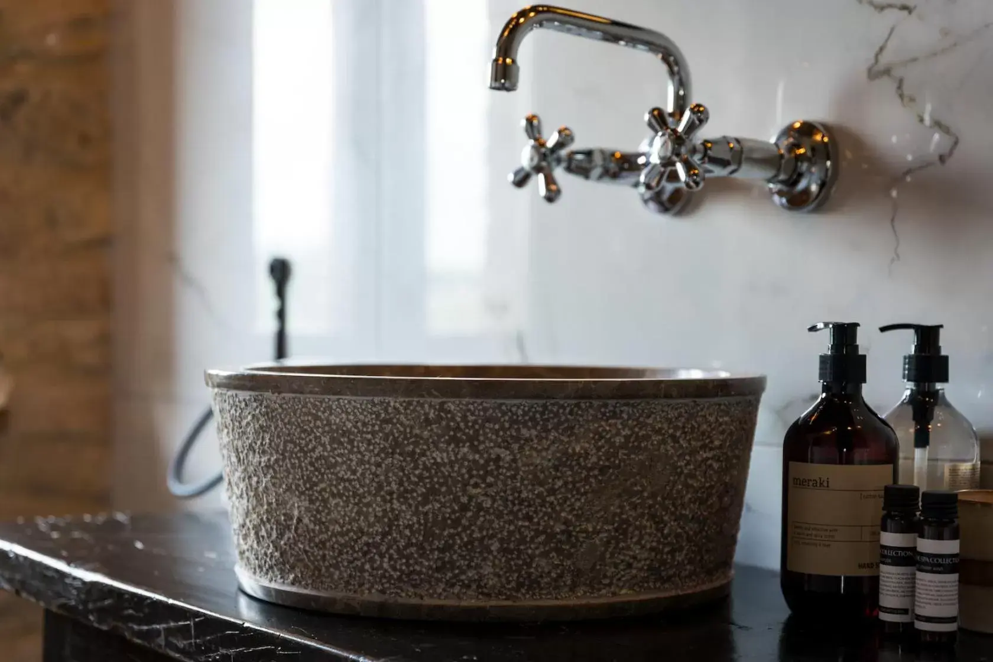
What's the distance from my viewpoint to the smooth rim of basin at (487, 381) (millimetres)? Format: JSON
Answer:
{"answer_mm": 1280}
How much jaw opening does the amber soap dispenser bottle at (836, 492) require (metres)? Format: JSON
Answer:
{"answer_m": 0.081}
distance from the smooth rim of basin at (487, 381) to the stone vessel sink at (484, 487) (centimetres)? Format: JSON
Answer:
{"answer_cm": 7.8}
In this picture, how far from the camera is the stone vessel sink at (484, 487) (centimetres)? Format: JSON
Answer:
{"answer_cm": 129.6}
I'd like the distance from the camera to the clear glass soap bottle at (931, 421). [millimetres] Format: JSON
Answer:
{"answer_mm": 1360}
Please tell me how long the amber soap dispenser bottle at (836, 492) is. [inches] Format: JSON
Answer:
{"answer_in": 8.5}
